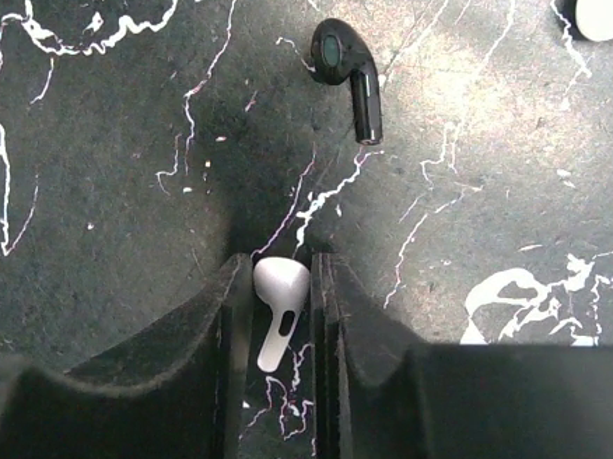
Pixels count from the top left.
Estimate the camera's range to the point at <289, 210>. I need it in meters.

0.150

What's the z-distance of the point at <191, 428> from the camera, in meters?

0.062

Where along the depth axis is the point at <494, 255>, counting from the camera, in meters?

0.151

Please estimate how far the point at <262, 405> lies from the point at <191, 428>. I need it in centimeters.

10.8

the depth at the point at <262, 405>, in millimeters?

166

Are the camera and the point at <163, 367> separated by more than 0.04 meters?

Yes

